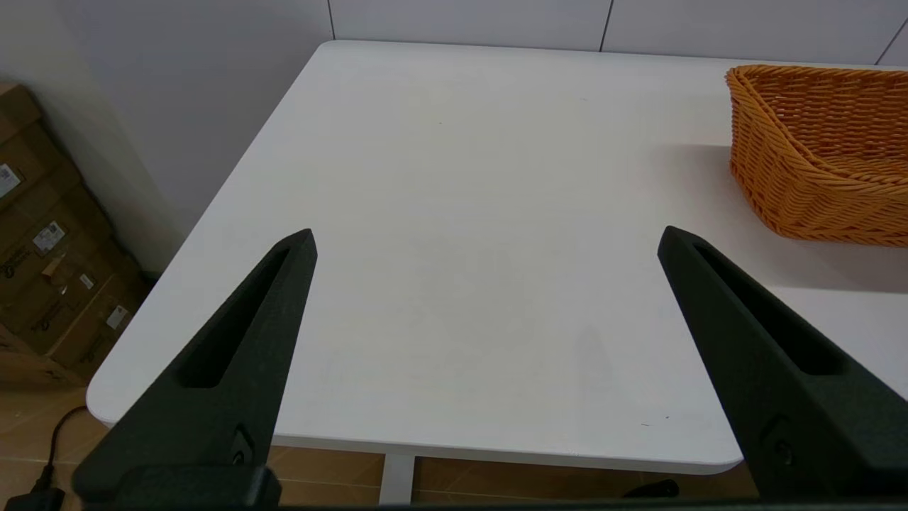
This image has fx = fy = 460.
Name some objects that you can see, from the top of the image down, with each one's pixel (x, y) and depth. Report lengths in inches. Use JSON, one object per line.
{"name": "brown wicker basket", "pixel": [817, 153], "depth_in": 19.3}
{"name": "brown cardboard box", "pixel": [25, 157], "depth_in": 34.7}
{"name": "brown cardboard box", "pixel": [31, 206], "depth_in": 35.7}
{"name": "brown cardboard box", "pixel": [73, 230], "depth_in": 39.5}
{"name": "brown cardboard box", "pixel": [33, 323], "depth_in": 37.1}
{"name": "brown cardboard box", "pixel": [79, 353], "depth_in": 41.8}

